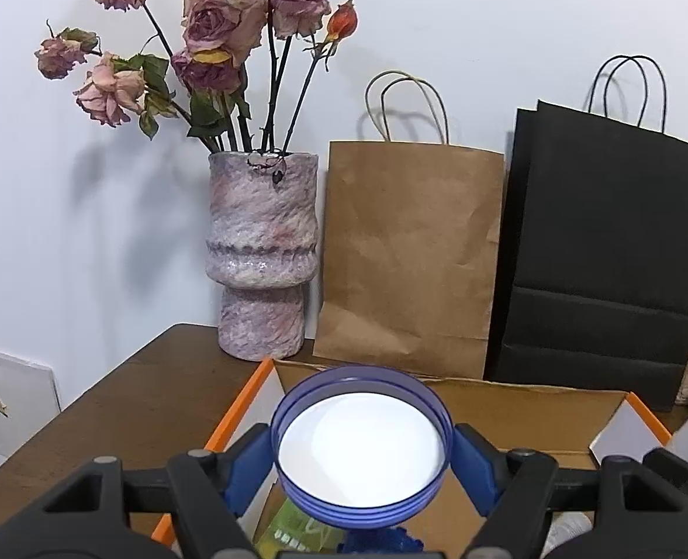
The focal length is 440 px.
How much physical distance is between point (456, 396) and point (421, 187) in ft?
0.78

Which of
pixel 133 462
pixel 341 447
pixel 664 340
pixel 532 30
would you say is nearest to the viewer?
pixel 341 447

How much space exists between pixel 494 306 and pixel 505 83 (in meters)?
0.28

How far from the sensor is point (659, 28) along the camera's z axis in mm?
411

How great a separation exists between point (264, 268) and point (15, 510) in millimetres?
337

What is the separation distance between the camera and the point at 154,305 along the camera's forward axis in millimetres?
639

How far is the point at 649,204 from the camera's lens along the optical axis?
383 mm

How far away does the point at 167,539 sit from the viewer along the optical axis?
162 mm

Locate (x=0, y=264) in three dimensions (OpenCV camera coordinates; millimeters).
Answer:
(-701, -54, 687)

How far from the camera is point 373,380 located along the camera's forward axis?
6.27 inches

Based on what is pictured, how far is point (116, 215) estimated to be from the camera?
61.5 cm

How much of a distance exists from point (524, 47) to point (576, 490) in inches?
21.32

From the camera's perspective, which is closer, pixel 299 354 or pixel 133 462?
pixel 133 462

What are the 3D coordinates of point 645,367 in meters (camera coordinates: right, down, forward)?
(0.353, 0.094, 0.415)

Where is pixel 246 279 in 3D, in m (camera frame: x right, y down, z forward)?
(-0.103, -0.001, 0.458)

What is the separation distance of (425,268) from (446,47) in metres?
0.28

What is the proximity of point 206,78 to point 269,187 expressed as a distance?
13.3cm

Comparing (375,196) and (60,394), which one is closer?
(375,196)

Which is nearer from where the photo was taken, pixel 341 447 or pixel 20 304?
pixel 341 447

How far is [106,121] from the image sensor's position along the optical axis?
0.36 meters

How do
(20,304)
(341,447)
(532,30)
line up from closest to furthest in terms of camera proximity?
1. (341,447)
2. (532,30)
3. (20,304)

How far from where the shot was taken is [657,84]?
17.14 inches

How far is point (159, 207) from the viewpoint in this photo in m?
0.60
